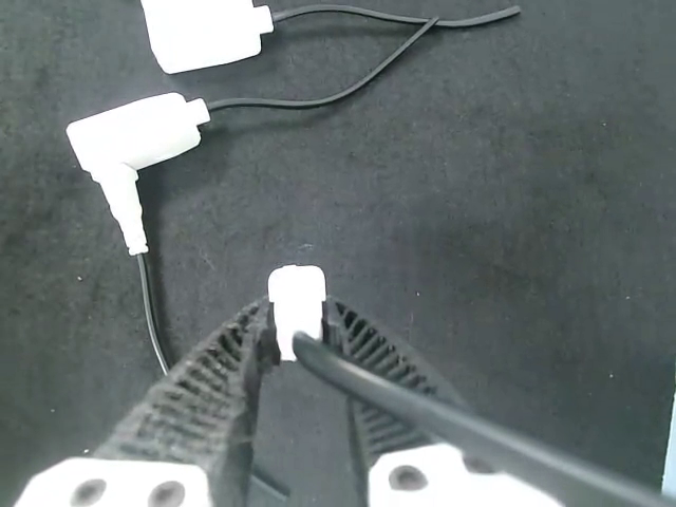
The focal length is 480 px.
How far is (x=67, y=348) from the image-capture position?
0.678 ft

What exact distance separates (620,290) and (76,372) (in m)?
0.252

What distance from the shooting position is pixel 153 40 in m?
0.215

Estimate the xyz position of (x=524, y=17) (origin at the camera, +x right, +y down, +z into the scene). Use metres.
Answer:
(0.100, -0.119, 0.250)

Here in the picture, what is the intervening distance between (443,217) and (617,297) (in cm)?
9.3

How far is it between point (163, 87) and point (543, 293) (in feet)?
0.672

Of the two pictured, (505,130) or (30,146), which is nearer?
(30,146)

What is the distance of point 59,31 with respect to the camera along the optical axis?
22.6 cm

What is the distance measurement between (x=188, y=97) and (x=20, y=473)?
0.178 meters

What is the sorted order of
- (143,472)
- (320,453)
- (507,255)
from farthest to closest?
1. (507,255)
2. (320,453)
3. (143,472)

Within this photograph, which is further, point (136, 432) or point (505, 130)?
point (505, 130)

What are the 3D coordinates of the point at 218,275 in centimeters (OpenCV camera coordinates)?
(-5.1, 1.3, 21.7)

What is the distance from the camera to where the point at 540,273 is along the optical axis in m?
0.231

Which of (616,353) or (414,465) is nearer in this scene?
(414,465)

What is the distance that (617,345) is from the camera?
22.9 centimetres

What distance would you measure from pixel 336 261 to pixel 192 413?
5.40 inches

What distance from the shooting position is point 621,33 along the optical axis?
0.831ft

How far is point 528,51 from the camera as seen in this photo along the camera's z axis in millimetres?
247

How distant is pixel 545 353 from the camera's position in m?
0.225

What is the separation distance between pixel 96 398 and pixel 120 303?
41 mm

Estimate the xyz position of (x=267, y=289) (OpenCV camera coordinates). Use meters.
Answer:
(-0.029, 0.020, 0.218)

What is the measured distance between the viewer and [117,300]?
211mm

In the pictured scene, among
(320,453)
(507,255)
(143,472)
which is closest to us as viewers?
(143,472)
